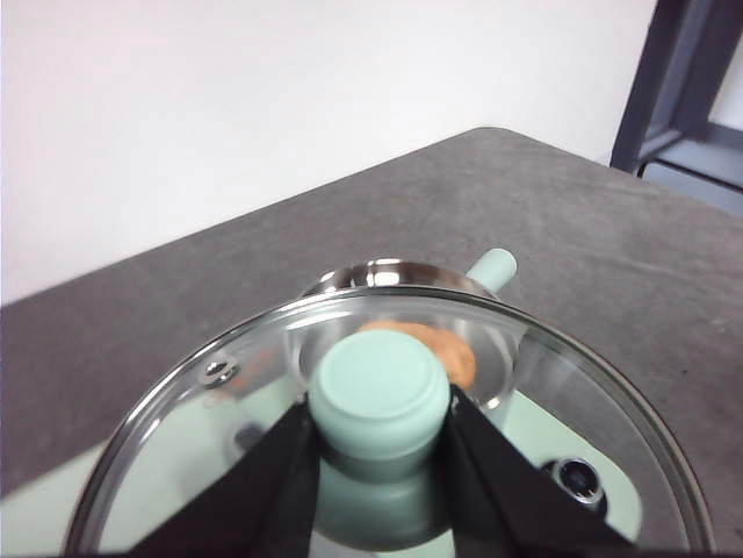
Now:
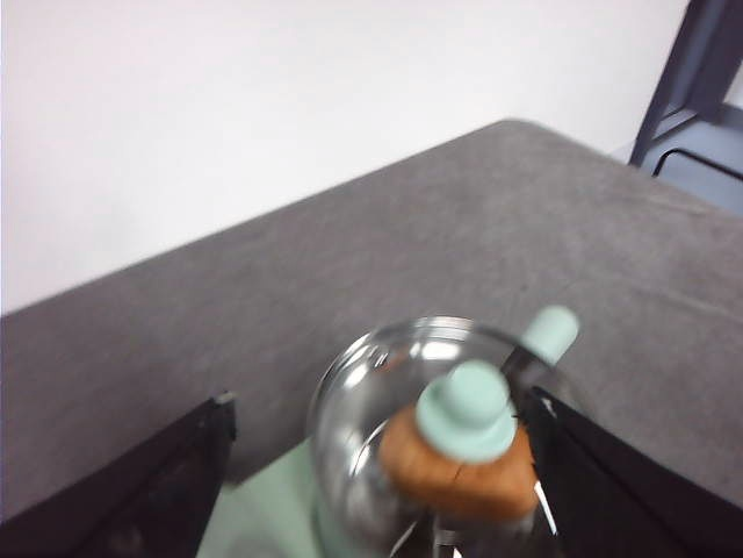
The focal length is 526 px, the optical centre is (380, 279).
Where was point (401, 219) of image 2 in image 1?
[381, 209]
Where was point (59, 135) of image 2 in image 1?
[82, 134]
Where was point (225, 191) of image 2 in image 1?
[224, 187]
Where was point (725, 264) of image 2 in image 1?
[673, 234]
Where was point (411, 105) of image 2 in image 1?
[388, 112]
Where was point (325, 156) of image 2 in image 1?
[312, 157]
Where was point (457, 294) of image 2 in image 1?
hidden
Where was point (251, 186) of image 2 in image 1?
[246, 183]
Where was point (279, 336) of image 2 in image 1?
[271, 302]
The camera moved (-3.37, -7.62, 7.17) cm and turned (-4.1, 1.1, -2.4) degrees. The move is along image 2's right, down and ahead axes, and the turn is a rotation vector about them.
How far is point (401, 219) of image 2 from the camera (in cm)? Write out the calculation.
Same point in image 1: (381, 209)
Lens distortion: small
Without the rotation = (381, 209) rotated by (4.1, -1.1, 2.4) degrees = (375, 170)
Parallax in y = 170 - 219 = -49 px
Pixels from centre = 170 - 279 = -109 px
Depth = (focal length * move down - pixels from centre * move ahead) / parallax = (526 * (-7.62) - (-109) * 7.17) / (-49) = (-4008.12 - (-781.53)) / (-49) = -3226.59 / (-49) = 65.8 cm
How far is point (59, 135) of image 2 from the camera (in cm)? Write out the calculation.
Same point in image 1: (82, 134)
Lens distortion: small
Without the rotation = (82, 134) rotated by (4.1, -1.1, 2.4) degrees = (69, 78)
Parallax in y = 78 - 135 = -57 px
Pixels from centre = 78 - 279 = -201 px
Depth = (focal length * move down - pixels from centre * move ahead) / parallax = (526 * (-7.62) - (-201) * 7.17) / (-57) = (-4008.12 - (-1441.17)) / (-57) = -2566.95 / (-57) = 45.0 cm
